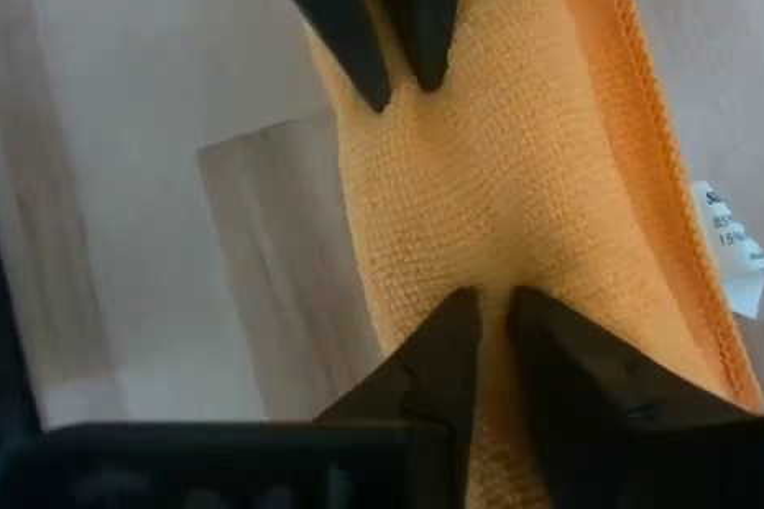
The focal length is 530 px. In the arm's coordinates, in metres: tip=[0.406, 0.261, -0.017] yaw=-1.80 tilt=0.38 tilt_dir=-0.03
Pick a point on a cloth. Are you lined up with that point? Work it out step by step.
Cloth: pixel (515, 181)
Going straight down, the gripper lands at: (494, 305)
Gap right in the picture ≈ 0.004 m
Gap up in the picture ≈ 0.024 m
Picture right, in the arm's axes = (cos(yaw), sin(yaw)) = (cos(-1.80), sin(-1.80)) = (-0.227, -0.974)
Picture up, in the arm's axes = (-sin(yaw), cos(yaw)) = (0.974, -0.227)
Move = gap right * picture right + gap up * picture up = 0.004 * (-0.227, -0.974) + 0.024 * (0.974, -0.227) = (0.022, -0.009) m
Target = tip + move = (0.406, 0.261) + (0.022, -0.009) = (0.428, 0.252) m
Length of the move = sqrt(0.022^2 + (-0.009)^2) = 0.024 m
Lined up (within 0.02 m)? 0.024 >= 0.02, so no
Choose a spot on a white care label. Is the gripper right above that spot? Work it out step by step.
White care label: pixel (745, 263)
Going straight down, the gripper lands at: (494, 305)
Gap right in the picture ≈ 0.047 m
Gap up in the picture ≈ 0.010 m
Picture right, in the arm's axes = (cos(yaw), sin(yaw)) = (cos(-1.80), sin(-1.80)) = (-0.227, -0.974)
Picture up, in the arm's axes = (-sin(yaw), cos(yaw)) = (0.974, -0.227)
Move = gap right * picture right + gap up * picture up = 0.047 * (-0.227, -0.974) + 0.010 * (0.974, -0.227) = (-0.001, -0.048) m
Target = tip + move = (0.406, 0.261) + (-0.001, -0.048) = (0.405, 0.213) m
Length of the move = sqrt((-0.001)^2 + (-0.048)^2) = 0.048 m
Lined up (within 0.02 m)? 0.048 >= 0.02, so no
